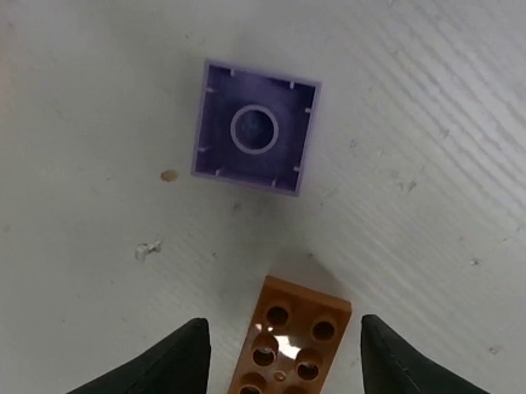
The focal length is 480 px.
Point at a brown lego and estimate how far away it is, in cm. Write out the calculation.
Location: (297, 327)
Opposite edges: (241, 353), (323, 381)
Size in the image = √((323 - 241)² + (381 - 353)²) = 87 px
Real size ≈ 3.0 cm
Distance = focal length × real size / size in the image = 480 × 3.0 / 87 = 16.6 cm
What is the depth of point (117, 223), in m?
0.16
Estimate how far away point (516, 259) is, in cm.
16.2
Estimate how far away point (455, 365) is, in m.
0.17
